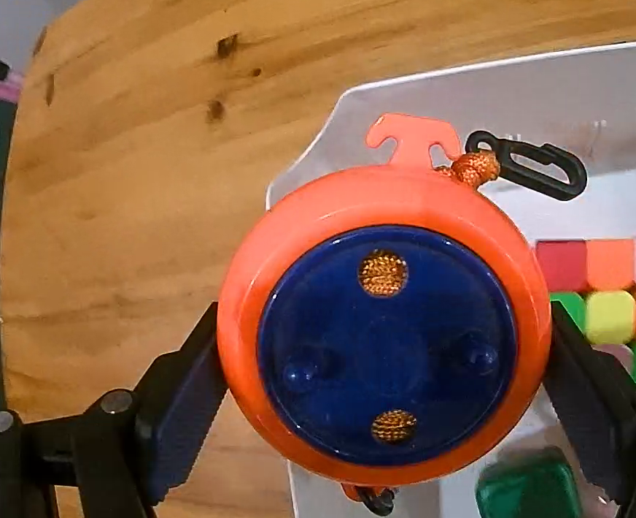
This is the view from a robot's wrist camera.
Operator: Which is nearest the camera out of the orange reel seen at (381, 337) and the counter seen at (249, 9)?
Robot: The orange reel
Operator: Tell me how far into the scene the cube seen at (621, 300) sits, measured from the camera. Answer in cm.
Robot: 12.2 cm
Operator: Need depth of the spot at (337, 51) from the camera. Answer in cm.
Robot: 23.9 cm
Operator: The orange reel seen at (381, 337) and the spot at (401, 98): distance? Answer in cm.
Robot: 8.5 cm
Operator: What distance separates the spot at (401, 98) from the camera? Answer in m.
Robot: 0.136 m
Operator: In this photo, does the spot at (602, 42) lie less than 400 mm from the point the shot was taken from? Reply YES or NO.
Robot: YES
